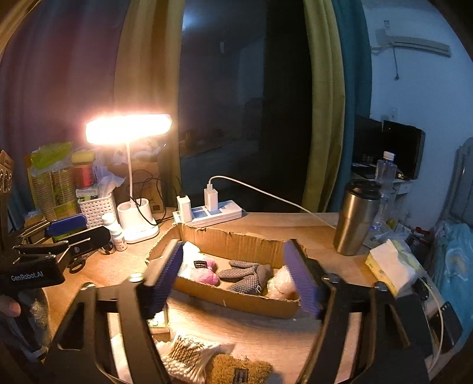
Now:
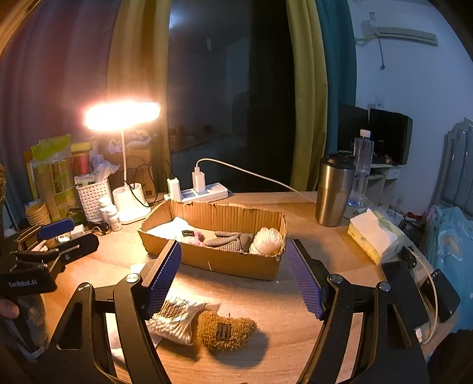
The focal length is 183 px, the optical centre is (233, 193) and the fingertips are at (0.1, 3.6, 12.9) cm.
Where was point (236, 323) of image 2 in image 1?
[253, 367]
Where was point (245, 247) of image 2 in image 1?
[263, 283]
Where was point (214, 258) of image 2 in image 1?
[231, 298]
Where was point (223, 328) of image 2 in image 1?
[240, 373]
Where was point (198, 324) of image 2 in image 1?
[214, 367]
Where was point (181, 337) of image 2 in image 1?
[196, 380]
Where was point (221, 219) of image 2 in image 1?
[236, 247]
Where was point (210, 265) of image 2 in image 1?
[224, 303]
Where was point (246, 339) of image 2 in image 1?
[263, 382]
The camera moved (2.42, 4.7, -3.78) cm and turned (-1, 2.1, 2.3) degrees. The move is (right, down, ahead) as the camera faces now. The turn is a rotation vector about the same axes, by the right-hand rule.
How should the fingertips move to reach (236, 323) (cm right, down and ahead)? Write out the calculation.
Same point in image 1: (253, 367)
Lens distortion: too large to triangulate
Estimated depth ≈ 18.4 cm
Right of the camera ≈ 0.3 cm
Down from the camera ≈ 16.1 cm
From the fingertips = (right, down, depth) − fingertips = (0.3, 16.1, 18.4) − (0.1, 3.6, 12.9) = (0.2, 12.5, 5.5) cm
Between the fingers? no
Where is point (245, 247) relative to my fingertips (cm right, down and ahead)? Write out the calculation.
Same point in image 1: (263, 283)
Lens distortion: too large to triangulate
Estimated depth ≈ 32.4 cm
Right of the camera ≈ 2.2 cm
Down from the camera ≈ 10.0 cm
From the fingertips = (right, down, depth) − fingertips = (2.2, 10.0, 32.4) − (0.1, 3.6, 12.9) = (2.1, 6.4, 19.5) cm
Between the fingers? no
